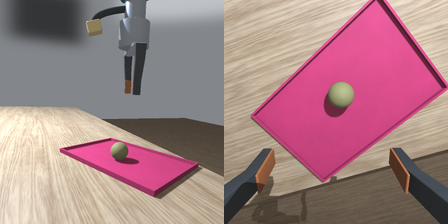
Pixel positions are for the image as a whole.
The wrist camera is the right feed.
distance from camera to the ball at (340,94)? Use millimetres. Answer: 247 millimetres
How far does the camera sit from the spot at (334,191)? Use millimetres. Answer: 1178 millimetres
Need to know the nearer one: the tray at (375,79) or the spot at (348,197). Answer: The tray at (375,79)
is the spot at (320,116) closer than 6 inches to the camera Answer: No
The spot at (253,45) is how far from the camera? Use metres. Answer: 0.259 metres
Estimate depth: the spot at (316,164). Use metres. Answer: 0.337 metres
